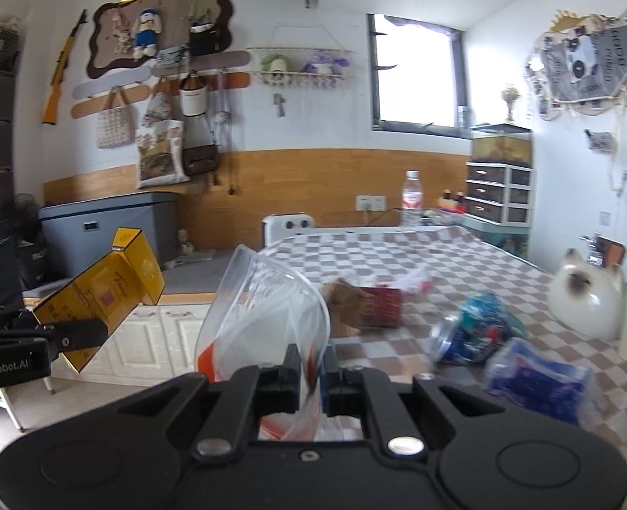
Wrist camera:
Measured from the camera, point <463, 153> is 71.6 in away.
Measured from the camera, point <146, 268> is 8.5 in away.
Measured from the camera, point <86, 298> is 7.2 in away.
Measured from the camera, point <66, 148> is 61.4 in away.
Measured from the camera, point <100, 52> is 56.4 in away.
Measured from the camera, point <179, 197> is 67.0 in away.
